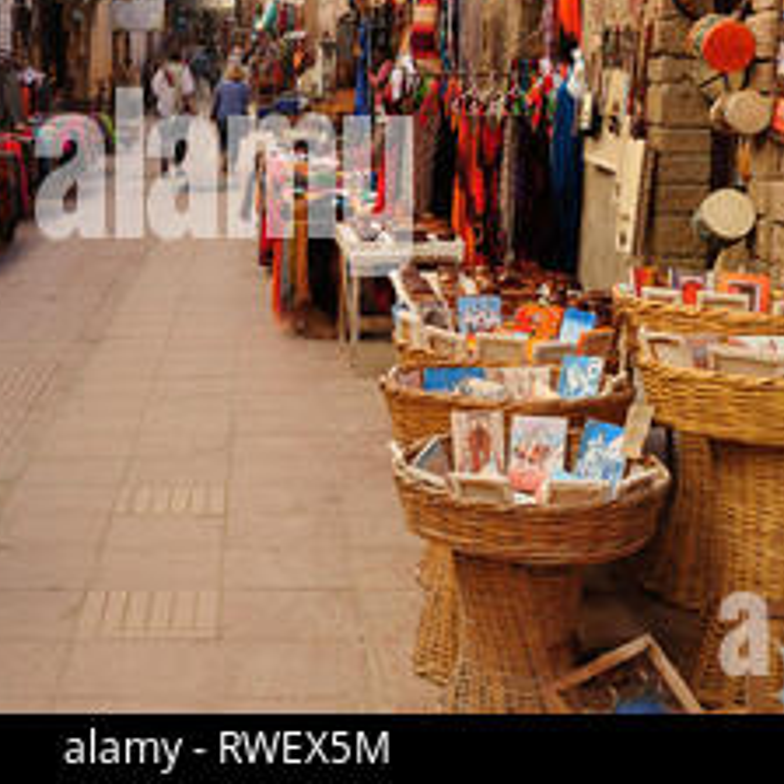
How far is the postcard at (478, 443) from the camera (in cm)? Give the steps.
Edge pixels: (478, 409), (478, 476)
Physical span ≈ 16.5 cm
Span in the image = 476 - 409 = 67 px
Focal length ≈ 1310 px
Distance from the camera = focal length × physical span / span in the image = 1310 × 16.5 / 67 = 322.6 cm
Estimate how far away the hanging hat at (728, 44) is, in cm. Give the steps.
Edge pixels: (691, 43), (757, 43)
Physical span ≈ 23.5 cm
Span in the image = 757 - 691 = 66 px
Distance from the camera = focal length × physical span / span in the image = 1310 × 23.5 / 66 = 466.4 cm
